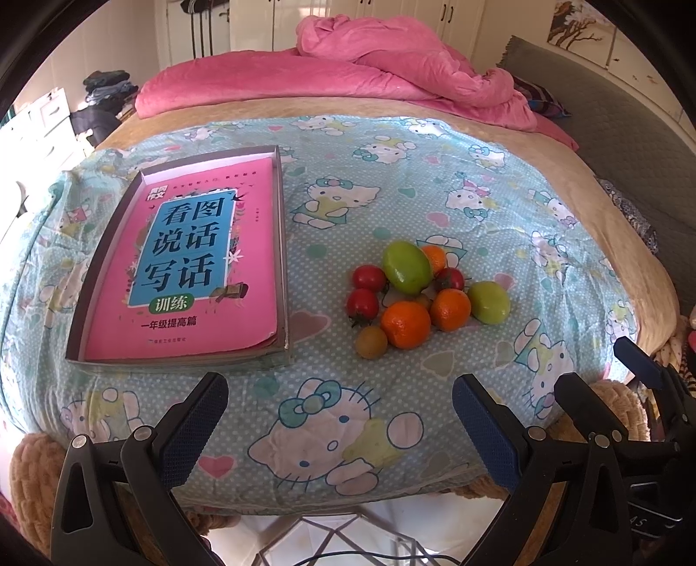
How much farther from the viewer is the pink duvet located at [392, 70] than the blue cartoon-cat sheet located at [392, 196]? Answer in inches. Tell me briefly.
9.5 inches.
How much farther from the viewer is the surface at [435, 83] than the small brownish fruit located at [371, 342]? Answer in inches. Tell me briefly.
11.9 inches.
How much farther from the viewer is the orange located at [450, 309] than the surface at [287, 424]? Answer in inches. Tell me briefly.
1.6 inches.
How much farther from the viewer is the surface at [202, 164] than the surface at [359, 305]? Answer in inches. Tell me briefly.
3.5 inches.
Is the shallow tray located at [281, 244] at a shallower depth than the surface at [300, 187]? Yes or no?
yes
Could you estimate how far the surface at [478, 92] is from the camera? Answer in inches. Tell me briefly.
19.5 inches from the camera.
